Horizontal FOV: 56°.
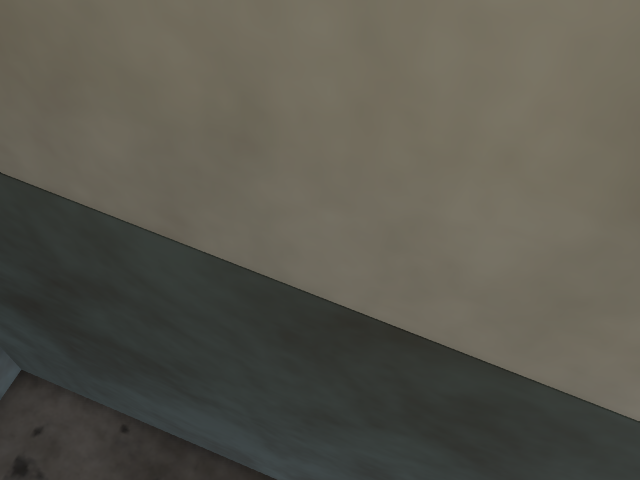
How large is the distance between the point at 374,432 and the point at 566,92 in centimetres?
76.1

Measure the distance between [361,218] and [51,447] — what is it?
1.426m

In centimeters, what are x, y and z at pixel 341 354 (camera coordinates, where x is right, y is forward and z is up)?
(2.8, 79.6, -15.1)

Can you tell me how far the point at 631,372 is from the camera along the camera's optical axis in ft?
1.904

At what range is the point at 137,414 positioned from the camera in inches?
63.55

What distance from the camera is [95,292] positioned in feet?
3.143

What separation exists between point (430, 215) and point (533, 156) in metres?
0.112

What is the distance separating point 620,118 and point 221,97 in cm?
28.7

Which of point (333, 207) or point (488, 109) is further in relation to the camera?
point (333, 207)

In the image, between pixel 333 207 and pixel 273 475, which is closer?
pixel 333 207

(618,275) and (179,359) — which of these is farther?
(179,359)

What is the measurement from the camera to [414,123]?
428mm

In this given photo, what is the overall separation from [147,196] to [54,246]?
0.292 m

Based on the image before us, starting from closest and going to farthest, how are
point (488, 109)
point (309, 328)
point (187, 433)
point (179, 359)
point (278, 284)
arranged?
point (488, 109) → point (278, 284) → point (309, 328) → point (179, 359) → point (187, 433)

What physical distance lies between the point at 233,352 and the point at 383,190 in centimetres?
52.9

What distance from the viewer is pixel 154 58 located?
474 millimetres

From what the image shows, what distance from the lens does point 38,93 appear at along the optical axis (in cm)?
57.3

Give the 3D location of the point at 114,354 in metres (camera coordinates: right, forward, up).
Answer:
(-0.412, 1.214, -0.230)

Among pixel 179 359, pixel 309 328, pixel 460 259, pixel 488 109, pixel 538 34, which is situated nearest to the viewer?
pixel 538 34

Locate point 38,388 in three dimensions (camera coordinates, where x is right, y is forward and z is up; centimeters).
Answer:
(-78.5, 168.8, -41.4)

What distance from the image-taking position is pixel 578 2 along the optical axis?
31.8cm

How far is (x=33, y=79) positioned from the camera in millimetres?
557

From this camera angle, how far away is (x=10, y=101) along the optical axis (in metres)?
0.602
